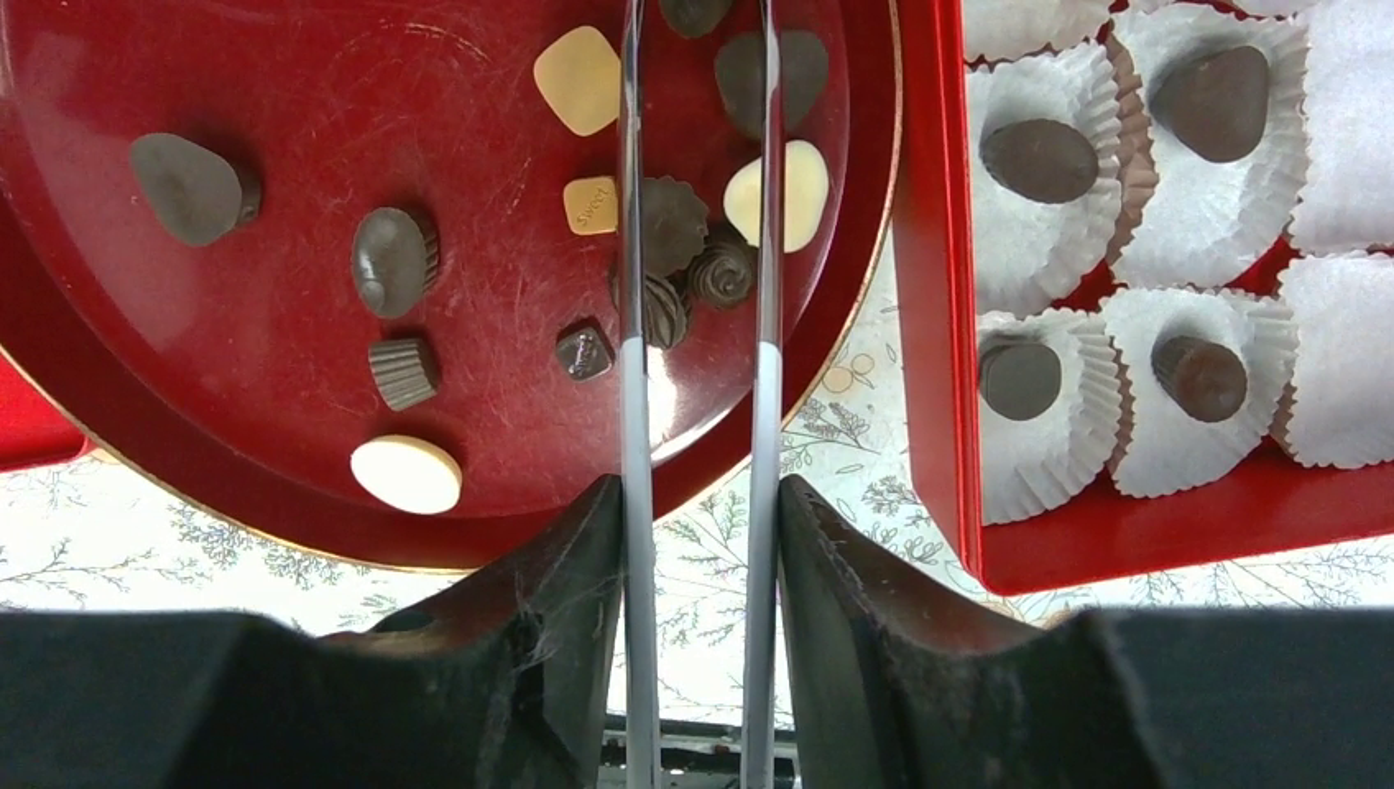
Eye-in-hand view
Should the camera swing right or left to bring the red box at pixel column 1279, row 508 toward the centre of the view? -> right
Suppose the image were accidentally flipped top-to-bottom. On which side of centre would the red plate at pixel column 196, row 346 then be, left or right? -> left
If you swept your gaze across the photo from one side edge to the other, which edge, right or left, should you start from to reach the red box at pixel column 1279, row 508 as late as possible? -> left
